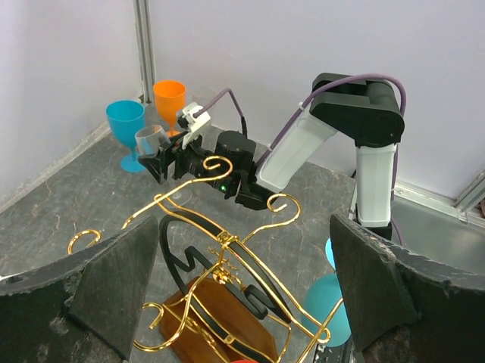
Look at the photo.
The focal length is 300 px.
1. Compute the distance along the gripper's forward axis from the finger tips to the gold hook located at (273, 197). A rough figure will do. Use a full sentence.
Counting only the direction the gripper points, the gold hook located at (273, 197) is ahead of the jaw tips by 0.24 metres.
2. how much left or right till im lined up with the gold hook located at (273, 197)
A rough figure will do. Use a full sentence.
The left/right gap between the gripper fingers and the gold hook located at (273, 197) measures 0.05 metres right.
